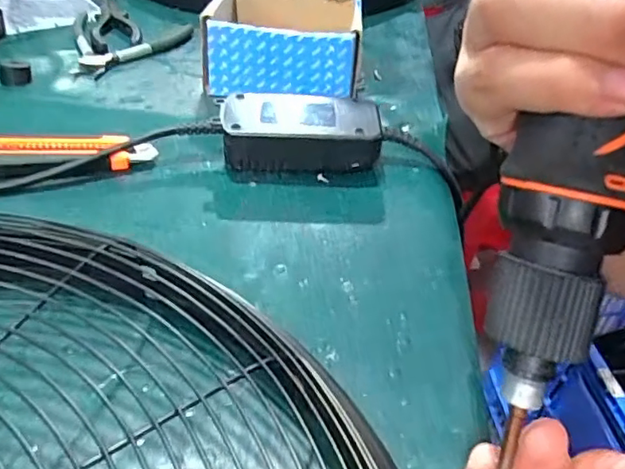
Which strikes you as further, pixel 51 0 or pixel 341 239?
pixel 51 0

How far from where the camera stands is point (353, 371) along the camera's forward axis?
30.8cm

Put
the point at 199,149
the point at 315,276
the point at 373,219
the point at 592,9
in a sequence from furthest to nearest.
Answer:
the point at 199,149
the point at 373,219
the point at 315,276
the point at 592,9

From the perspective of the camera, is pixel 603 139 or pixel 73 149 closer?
pixel 603 139

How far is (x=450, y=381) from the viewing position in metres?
0.31

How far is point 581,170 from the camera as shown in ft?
0.51

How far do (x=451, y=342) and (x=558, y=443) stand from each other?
14.2 cm

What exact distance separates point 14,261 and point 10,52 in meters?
0.30

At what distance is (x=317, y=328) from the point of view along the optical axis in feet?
1.07

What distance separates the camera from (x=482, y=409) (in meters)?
0.29

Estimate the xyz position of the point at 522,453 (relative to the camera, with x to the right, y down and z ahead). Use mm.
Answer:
(66, 68, 184)

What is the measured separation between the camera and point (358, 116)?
1.356 feet

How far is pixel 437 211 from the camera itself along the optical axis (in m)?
0.40

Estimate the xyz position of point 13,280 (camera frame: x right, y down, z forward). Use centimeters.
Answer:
(-17.1, 2.5, 33.4)

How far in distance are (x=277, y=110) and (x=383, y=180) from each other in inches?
3.72

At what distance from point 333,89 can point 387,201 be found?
0.435 ft

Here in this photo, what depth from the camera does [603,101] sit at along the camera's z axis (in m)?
0.14

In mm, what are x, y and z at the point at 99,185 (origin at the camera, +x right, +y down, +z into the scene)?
(-150, -35, 403)

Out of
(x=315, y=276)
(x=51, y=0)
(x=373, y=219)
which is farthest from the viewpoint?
(x=51, y=0)

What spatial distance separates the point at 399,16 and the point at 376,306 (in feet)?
1.52

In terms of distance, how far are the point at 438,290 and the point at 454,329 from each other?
2.8 centimetres

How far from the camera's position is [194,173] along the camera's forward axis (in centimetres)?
41.9

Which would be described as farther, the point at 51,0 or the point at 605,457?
the point at 51,0
